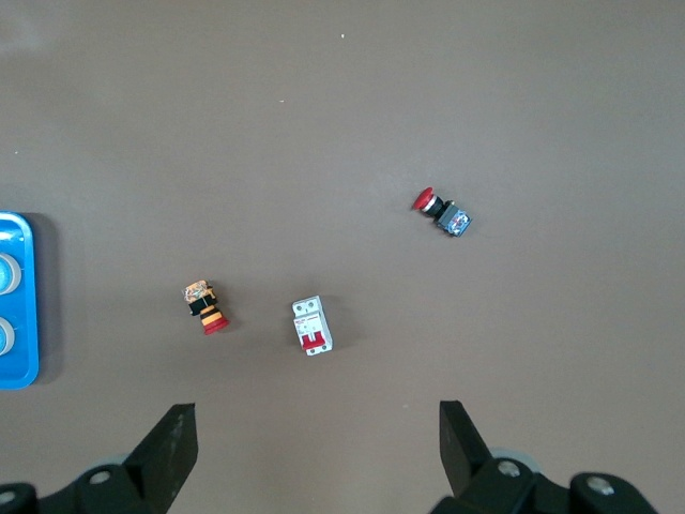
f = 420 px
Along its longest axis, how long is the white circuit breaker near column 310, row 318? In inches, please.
3.0in

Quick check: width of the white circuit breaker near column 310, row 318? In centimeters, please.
4.2cm

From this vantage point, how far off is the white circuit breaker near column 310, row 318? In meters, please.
0.564m

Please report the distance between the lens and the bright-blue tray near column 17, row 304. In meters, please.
0.627m

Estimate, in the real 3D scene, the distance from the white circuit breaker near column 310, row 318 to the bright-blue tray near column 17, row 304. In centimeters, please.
45.9cm

